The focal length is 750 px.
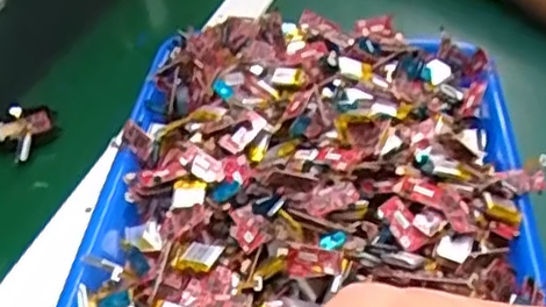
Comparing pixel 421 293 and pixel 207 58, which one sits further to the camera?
pixel 207 58

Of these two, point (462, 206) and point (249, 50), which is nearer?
point (462, 206)

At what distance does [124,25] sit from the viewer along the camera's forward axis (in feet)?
5.372

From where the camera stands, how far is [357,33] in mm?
566

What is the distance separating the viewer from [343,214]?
0.414m

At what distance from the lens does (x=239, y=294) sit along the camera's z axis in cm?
37.8

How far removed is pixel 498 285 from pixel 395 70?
19.1cm

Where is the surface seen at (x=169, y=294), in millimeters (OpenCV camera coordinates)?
(-53, 73, 383)

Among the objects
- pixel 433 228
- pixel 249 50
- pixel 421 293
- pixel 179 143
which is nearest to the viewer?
pixel 421 293

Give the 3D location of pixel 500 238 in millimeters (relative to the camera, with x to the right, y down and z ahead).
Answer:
(121, 45, 391)

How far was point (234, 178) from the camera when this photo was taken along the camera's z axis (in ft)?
1.415

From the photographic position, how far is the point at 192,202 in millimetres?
427

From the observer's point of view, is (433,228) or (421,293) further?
(433,228)

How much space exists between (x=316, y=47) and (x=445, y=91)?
9.4 cm

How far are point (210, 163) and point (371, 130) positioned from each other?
0.096 m

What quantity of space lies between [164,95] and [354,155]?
0.156 meters

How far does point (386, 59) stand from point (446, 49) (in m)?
0.047

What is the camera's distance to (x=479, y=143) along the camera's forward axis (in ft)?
1.580

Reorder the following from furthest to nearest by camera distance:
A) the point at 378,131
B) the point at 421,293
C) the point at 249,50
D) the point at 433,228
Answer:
the point at 249,50 > the point at 378,131 > the point at 433,228 > the point at 421,293

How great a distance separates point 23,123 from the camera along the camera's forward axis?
0.537 meters

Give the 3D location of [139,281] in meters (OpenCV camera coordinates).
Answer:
(-0.067, 0.065, 0.375)

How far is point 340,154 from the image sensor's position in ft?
1.395

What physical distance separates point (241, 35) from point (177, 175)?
15.1 centimetres
